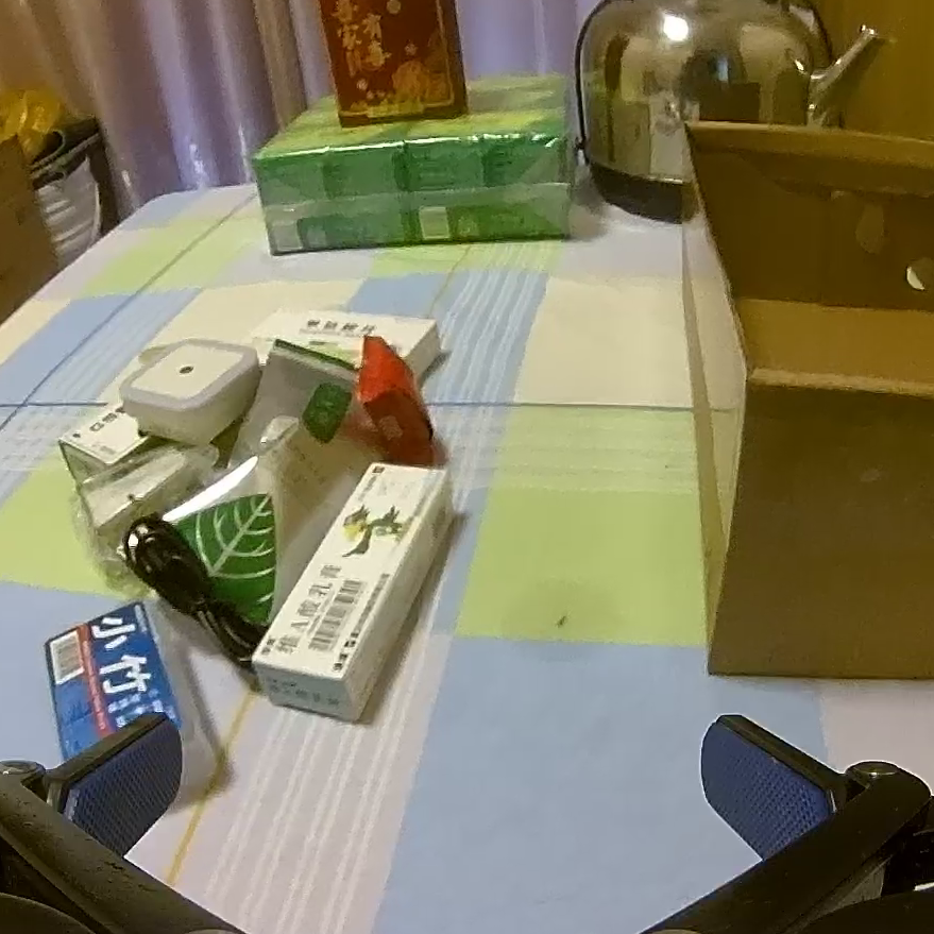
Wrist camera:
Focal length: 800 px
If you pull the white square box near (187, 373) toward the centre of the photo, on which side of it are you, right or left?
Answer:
Right
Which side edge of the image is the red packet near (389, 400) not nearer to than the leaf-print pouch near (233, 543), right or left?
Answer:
Left
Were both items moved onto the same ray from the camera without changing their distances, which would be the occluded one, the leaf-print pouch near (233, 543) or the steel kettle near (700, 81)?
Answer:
The steel kettle
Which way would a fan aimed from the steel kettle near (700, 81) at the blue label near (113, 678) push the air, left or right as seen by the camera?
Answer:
Left
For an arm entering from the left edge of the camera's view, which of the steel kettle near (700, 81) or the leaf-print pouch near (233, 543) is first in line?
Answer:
The leaf-print pouch
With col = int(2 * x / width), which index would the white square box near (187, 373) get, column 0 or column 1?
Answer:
Column 0
